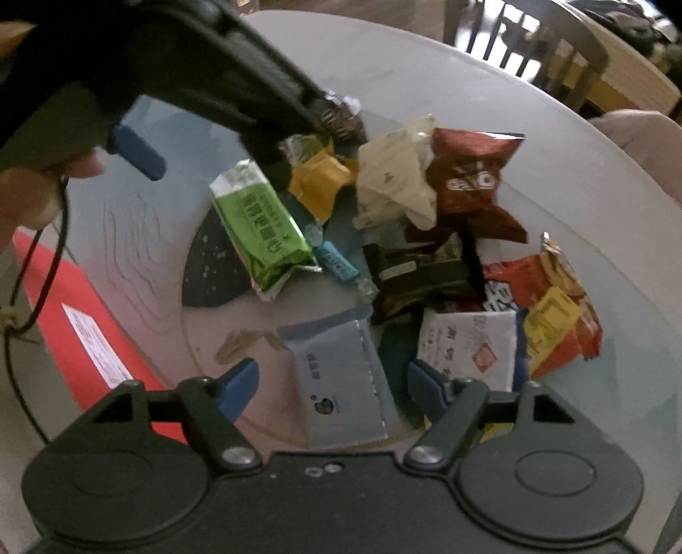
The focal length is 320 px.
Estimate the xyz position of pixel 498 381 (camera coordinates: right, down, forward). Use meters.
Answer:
(0.091, 0.051, 0.157)

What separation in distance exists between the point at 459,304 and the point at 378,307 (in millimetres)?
54

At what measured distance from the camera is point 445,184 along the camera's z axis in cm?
19.7

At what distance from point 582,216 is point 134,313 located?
422 millimetres

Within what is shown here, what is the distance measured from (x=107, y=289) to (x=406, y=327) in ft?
0.906

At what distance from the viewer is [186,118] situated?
31.2cm

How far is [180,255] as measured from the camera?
251 millimetres

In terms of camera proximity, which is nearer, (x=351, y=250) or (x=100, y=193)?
(x=351, y=250)

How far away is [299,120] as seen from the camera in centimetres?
12.4

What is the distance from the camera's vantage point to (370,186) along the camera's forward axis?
21.8 centimetres

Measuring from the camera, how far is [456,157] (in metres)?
0.192

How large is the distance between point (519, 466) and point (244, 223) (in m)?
0.216

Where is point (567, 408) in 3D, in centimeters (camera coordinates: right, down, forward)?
(6.4, 3.2, 6.6)

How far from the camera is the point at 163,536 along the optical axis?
0.033 metres

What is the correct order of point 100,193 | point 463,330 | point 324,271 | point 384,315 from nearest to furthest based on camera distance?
1. point 463,330
2. point 384,315
3. point 324,271
4. point 100,193

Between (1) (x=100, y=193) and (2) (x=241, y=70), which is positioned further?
(1) (x=100, y=193)

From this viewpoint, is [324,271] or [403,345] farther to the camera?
[324,271]

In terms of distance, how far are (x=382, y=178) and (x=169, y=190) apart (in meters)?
0.212

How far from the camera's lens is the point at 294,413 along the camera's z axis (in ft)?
0.670

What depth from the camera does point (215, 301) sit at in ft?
0.769

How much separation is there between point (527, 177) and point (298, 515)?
310 mm

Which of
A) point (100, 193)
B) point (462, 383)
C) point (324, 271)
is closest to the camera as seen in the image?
point (462, 383)

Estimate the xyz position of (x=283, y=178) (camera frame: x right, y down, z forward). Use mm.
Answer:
(-28, -59, 156)
